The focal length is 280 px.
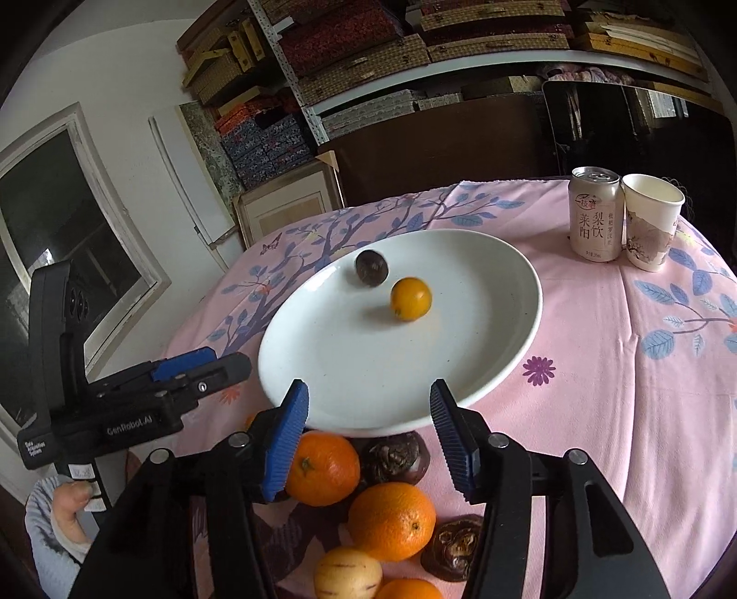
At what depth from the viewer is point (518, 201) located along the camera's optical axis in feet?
1.180

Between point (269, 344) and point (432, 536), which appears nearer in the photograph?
point (432, 536)

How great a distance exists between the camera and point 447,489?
145 millimetres

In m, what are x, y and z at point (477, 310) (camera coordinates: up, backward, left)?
(0.004, -0.235, -0.093)

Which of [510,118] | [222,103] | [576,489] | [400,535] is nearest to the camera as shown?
[576,489]

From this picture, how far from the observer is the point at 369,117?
0.945 m

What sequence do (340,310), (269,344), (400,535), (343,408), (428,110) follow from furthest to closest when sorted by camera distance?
(428,110), (340,310), (269,344), (343,408), (400,535)

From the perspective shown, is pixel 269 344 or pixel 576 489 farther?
pixel 269 344

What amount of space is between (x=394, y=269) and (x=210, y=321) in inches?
12.51

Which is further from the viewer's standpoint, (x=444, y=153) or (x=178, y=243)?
(x=178, y=243)

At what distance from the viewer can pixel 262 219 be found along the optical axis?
4.280 feet

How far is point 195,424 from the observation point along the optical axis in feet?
0.861

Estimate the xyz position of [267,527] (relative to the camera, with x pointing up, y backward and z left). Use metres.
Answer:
(-0.156, -0.155, 0.075)

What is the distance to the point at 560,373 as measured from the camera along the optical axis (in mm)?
167

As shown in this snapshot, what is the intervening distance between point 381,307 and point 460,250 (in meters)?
0.104

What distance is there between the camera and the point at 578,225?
0.726ft

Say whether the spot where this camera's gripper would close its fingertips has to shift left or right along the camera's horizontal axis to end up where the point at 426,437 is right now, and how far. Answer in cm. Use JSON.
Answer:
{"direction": "right", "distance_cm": 3.7}

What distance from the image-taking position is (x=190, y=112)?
0.999m

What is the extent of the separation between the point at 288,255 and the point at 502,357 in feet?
1.443

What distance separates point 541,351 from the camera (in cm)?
18.7

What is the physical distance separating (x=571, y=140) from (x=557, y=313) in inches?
33.55

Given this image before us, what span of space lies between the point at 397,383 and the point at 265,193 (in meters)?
1.321

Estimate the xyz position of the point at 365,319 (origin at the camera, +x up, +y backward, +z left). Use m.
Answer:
(-0.005, -0.281, 0.005)

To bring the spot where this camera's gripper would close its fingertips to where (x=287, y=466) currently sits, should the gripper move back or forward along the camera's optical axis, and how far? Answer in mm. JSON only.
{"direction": "back", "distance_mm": 44}

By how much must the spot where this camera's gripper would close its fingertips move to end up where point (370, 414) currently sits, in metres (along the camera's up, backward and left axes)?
(-0.033, -0.061, 0.001)

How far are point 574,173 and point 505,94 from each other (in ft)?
2.721

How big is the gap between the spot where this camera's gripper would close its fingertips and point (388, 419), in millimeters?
60
